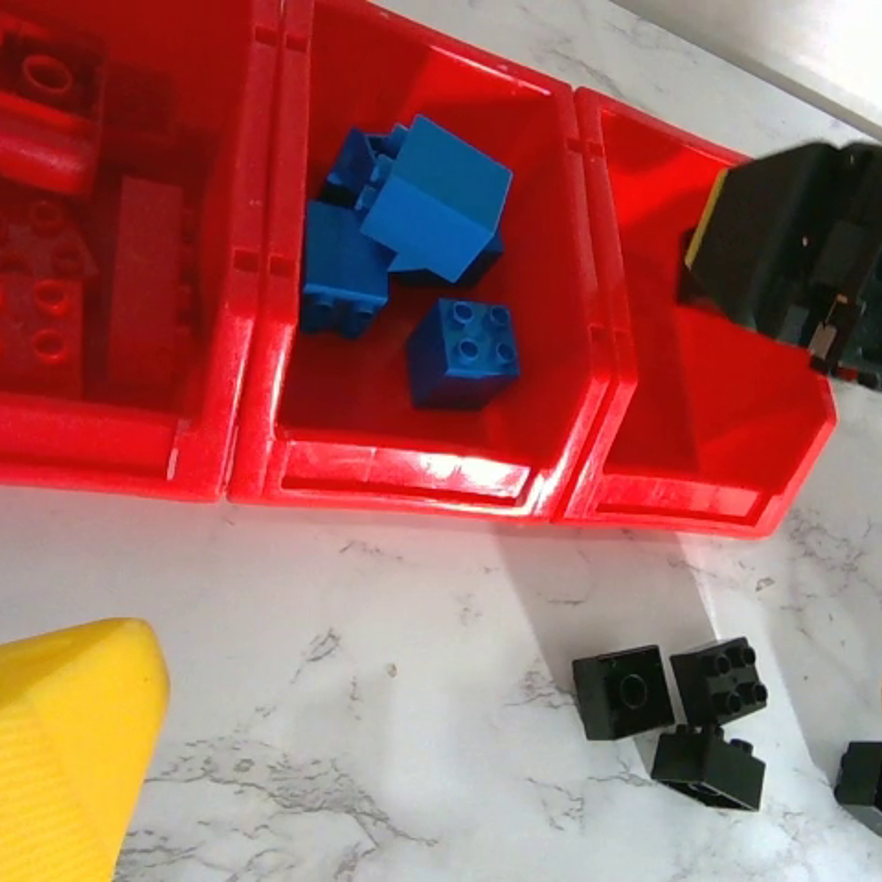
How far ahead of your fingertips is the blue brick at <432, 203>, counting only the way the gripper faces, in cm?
17.1

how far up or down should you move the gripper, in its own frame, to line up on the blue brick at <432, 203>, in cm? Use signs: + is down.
-2.4

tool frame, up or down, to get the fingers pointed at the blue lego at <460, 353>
down

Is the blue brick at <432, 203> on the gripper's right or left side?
left

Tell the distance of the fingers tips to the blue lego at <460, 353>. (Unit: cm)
18.7

